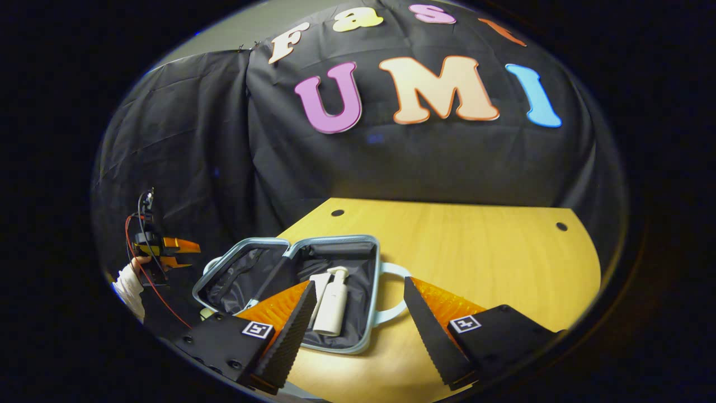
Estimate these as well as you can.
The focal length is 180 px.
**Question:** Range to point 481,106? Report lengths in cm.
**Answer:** 39.1 cm

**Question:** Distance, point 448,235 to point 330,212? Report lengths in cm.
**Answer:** 48.2 cm

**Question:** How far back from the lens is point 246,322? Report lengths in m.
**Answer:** 0.065 m

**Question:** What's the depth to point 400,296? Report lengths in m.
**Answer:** 0.336 m

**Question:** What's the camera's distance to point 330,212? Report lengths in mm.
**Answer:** 760 mm

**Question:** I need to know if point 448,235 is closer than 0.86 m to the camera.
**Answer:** Yes

